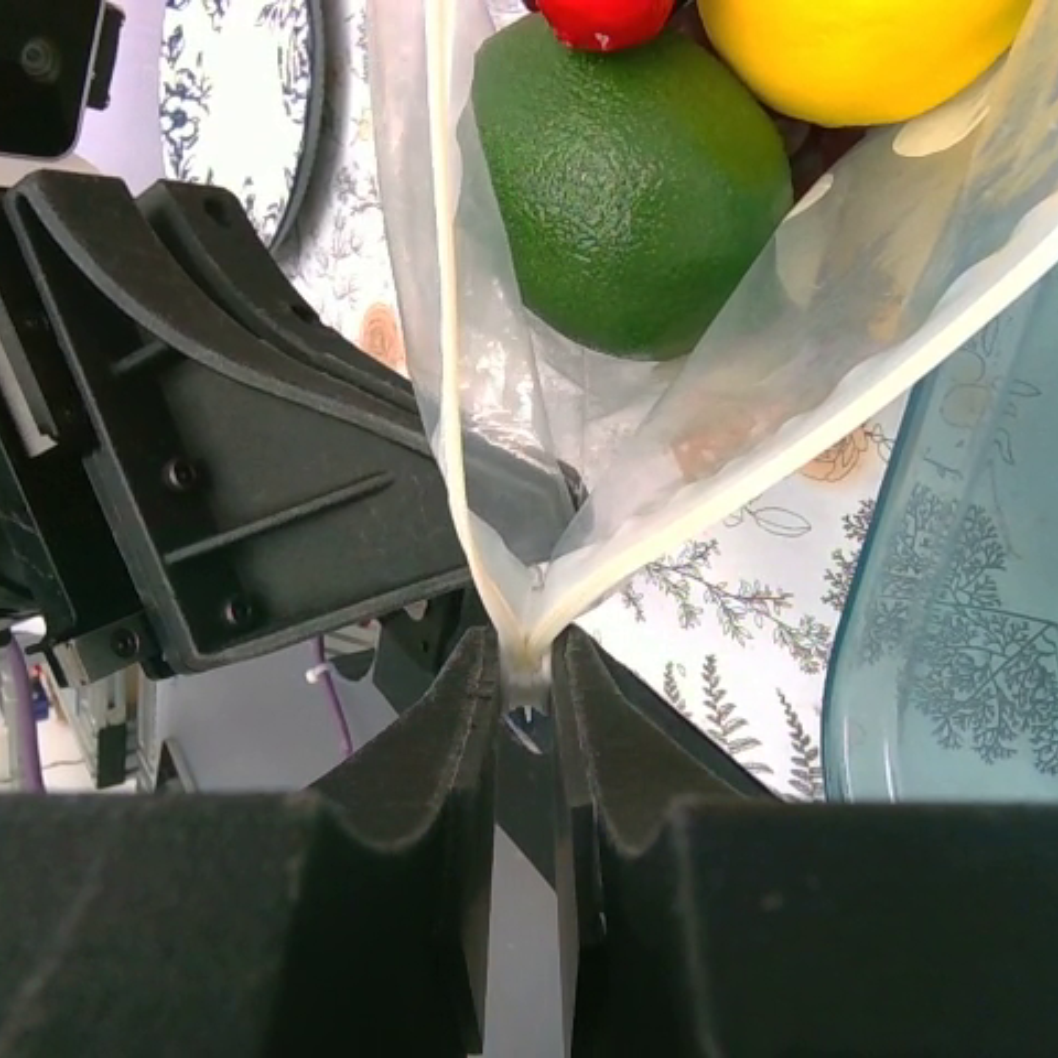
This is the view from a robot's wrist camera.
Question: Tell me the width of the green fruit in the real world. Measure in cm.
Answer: 5.6

